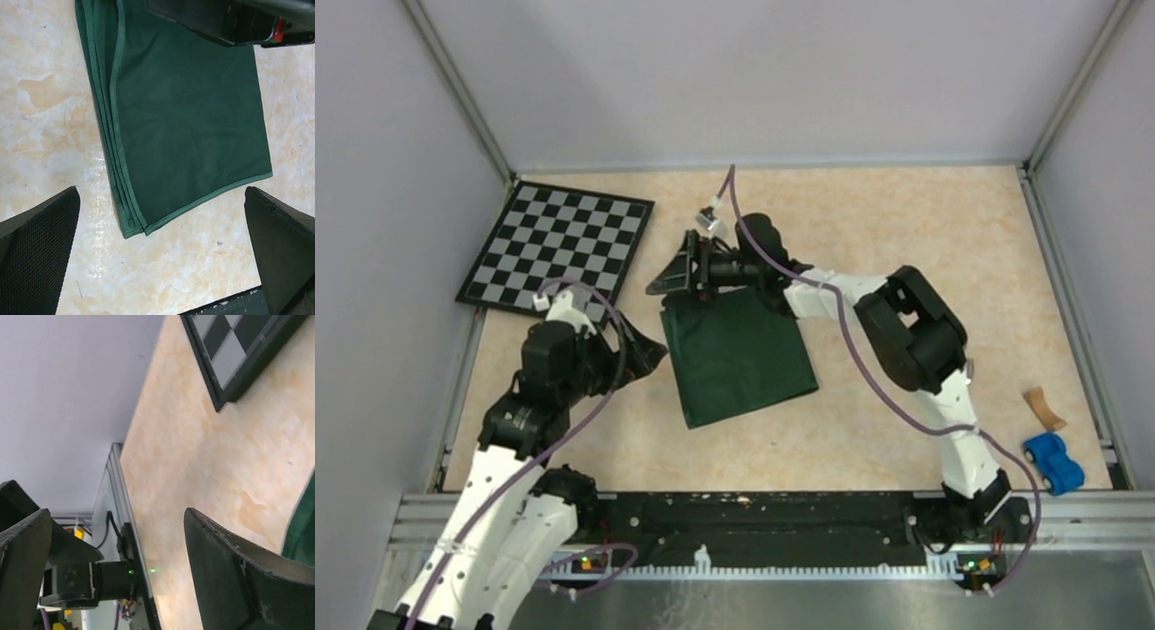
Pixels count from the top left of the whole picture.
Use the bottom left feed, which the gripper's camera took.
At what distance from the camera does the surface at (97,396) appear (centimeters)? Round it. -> 56 cm
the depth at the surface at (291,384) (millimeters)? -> 221 mm
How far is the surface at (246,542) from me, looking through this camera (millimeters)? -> 103 mm
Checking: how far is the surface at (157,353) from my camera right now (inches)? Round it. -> 18 in
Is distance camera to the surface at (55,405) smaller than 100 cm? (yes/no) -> Yes
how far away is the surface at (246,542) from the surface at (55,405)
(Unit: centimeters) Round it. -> 53 cm
